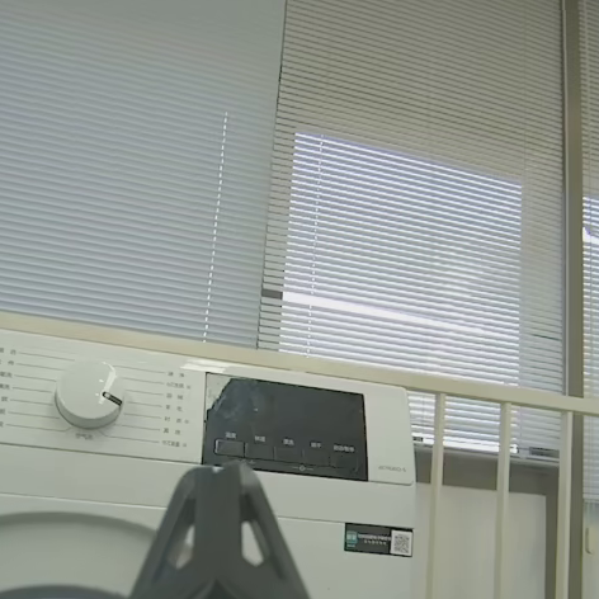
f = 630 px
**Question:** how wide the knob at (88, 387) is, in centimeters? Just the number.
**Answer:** 5.0

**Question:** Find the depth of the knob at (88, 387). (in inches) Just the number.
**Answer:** 18.8

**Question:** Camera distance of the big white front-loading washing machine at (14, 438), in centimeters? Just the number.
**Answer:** 46.5

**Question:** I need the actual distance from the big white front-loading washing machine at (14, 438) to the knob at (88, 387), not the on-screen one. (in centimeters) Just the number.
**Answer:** 6.5

